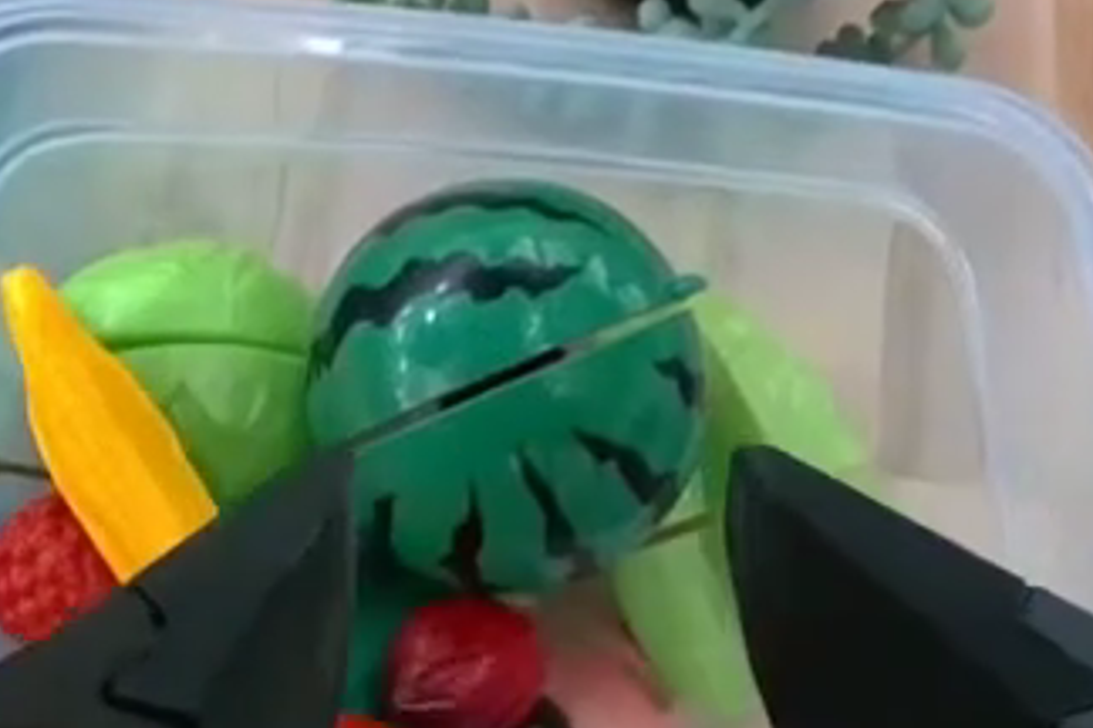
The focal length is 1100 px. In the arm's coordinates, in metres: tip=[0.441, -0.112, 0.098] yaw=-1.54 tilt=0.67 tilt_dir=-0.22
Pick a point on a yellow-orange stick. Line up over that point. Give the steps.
Yellow-orange stick: at (106, 426)
Where the gripper would land: (485, 539)
Gap right in the picture ≈ -0.052 m
Gap up in the picture ≈ 0.017 m
Picture right, in the arm's axes = (cos(yaw), sin(yaw)) = (cos(-1.54), sin(-1.54)) = (0.031, -1.000)
Picture up, in the arm's axes = (-sin(yaw), cos(yaw)) = (1.000, 0.031)
Move = gap right × picture right + gap up × picture up = -0.052 × (0.031, -1.000) + 0.017 × (1.000, 0.031) = (0.015, 0.053) m
Target = tip + move = (0.441, -0.112) + (0.015, 0.053) = (0.456, -0.059) m
Distance to move = √(0.015² + 0.053²) = 0.055 m
Lined up already (within 0.02 m)? 0.055 ≥ 0.02, so no
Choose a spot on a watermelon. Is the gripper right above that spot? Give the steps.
Watermelon: at (507, 426)
Where the gripper would land: (485, 539)
Gap right in the picture ≈ 0.001 m
Gap up in the picture ≈ 0.014 m
Picture right, in the arm's axes = (cos(yaw), sin(yaw)) = (cos(-1.54), sin(-1.54)) = (0.031, -1.000)
Picture up, in the arm's axes = (-sin(yaw), cos(yaw)) = (1.000, 0.031)
Move = gap right × picture right + gap up × picture up = 0.001 × (0.031, -1.000) + 0.014 × (1.000, 0.031) = (0.014, -0.001) m
Target = tip + move = (0.441, -0.112) + (0.014, -0.001) = (0.455, -0.113) m
Distance to move = √(0.014² + (-0.001)²) = 0.014 m
Lined up (within 0.02 m)? 0.014 < 0.02, so yes
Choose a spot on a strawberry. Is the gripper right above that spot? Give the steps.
Strawberry: at (45, 564)
Where the gripper would land: (485, 539)
Gap right in the picture ≈ -0.060 m
Gap up in the picture ≈ -0.002 m
Picture right, in the arm's axes = (cos(yaw), sin(yaw)) = (cos(-1.54), sin(-1.54)) = (0.031, -1.000)
Picture up, in the arm's axes = (-sin(yaw), cos(yaw)) = (1.000, 0.031)
Move = gap right × picture right + gap up × picture up = -0.060 × (0.031, -1.000) + (-0.002) × (1.000, 0.031) = (-0.004, 0.060) m
Target = tip + move = (0.441, -0.112) + (-0.004, 0.060) = (0.437, -0.052) m
Distance to move = √((-0.004)² + 0.060²) = 0.060 m
Lined up (within 0.02 m)? 0.060 ≥ 0.02, so no
